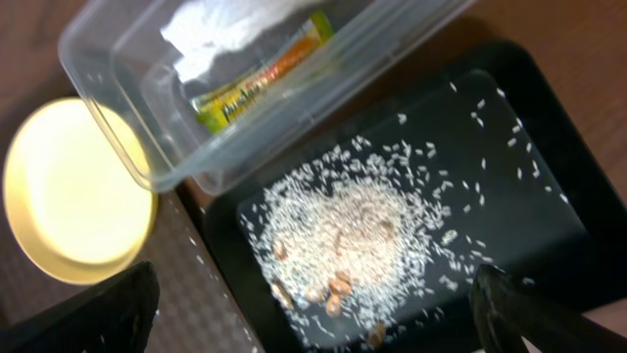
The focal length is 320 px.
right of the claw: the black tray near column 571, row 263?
yes
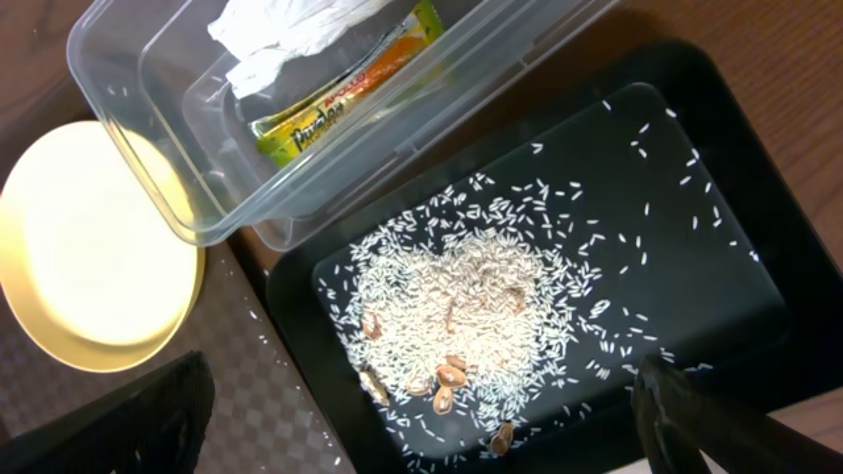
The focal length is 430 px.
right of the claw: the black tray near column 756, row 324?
yes
